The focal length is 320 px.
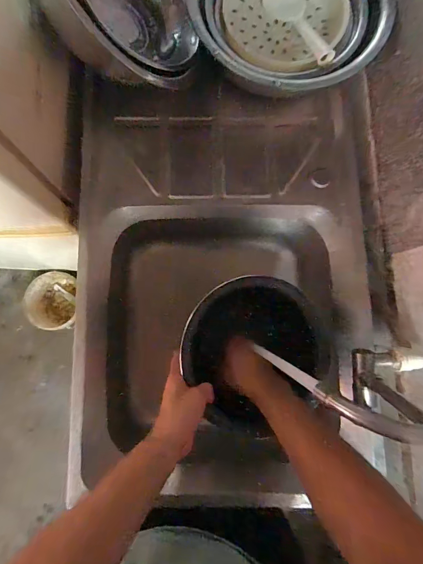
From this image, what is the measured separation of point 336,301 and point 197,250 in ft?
0.93

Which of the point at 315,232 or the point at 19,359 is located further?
the point at 19,359

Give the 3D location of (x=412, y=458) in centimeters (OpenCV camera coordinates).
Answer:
(30.9, 27.2, 55.6)

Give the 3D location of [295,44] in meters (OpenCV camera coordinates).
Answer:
(0.154, -0.445, 0.585)

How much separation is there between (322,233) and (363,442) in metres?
0.36

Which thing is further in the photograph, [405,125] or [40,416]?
[40,416]

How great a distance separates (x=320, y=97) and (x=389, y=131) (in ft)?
0.51

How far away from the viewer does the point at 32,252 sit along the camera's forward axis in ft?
3.43

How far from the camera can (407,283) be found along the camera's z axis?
21.05 inches

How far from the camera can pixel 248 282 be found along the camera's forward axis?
516 mm

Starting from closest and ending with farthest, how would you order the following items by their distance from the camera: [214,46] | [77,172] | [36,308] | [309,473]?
[309,473] → [214,46] → [77,172] → [36,308]

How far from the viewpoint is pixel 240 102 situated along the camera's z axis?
617 millimetres

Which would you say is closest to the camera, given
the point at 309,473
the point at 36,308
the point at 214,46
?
the point at 309,473

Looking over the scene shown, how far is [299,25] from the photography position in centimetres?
53.8

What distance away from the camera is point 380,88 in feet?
2.00

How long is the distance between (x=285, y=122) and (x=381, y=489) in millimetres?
587

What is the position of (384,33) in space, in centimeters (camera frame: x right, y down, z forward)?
(28.2, -40.9, 52.5)

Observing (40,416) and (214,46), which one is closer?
(214,46)

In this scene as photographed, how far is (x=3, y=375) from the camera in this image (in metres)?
1.30

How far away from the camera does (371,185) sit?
623 millimetres

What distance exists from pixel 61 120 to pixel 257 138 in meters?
0.36

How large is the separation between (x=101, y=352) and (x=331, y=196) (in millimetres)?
492

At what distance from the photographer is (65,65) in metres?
0.48
